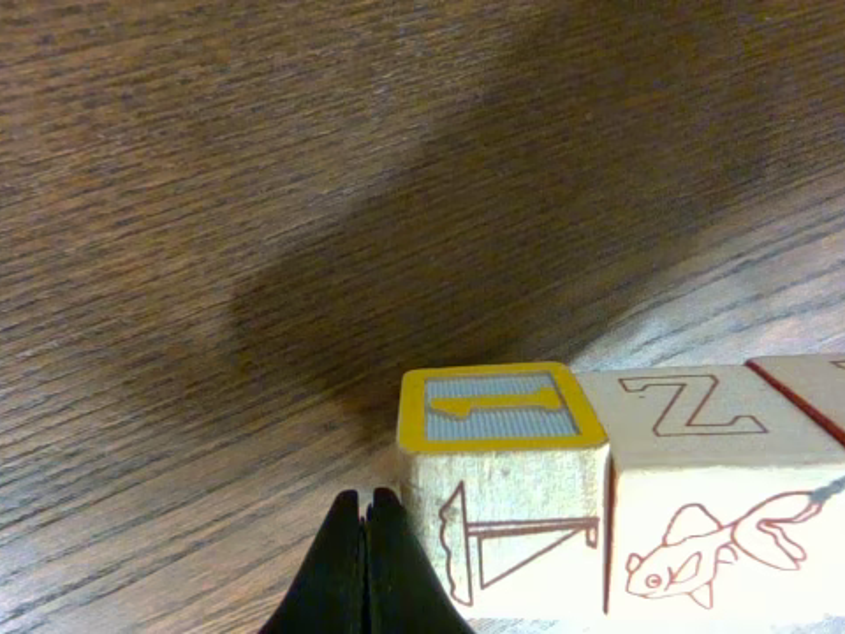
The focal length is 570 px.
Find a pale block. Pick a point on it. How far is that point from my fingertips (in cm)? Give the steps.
Where the fingertips would meet: pixel (368, 520), depth ≈ 9.5 cm
Pale block: pixel (502, 437), depth ≈ 8.1 cm
Forward = object depth - fingertip depth = 8.1 - 9.5 = -1.4 cm
Right of the fingertips ≈ 1.9 cm
Down from the fingertips ≈ -1.7 cm
Distance = sqrt(forward^2 + right^2 + down^2) = sqrt((-1.4)^2 + 1.9^2 + (-1.7)^2) = 2.9 cm
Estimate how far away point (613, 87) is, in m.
0.109
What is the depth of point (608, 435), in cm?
8.4
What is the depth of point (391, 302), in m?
0.105
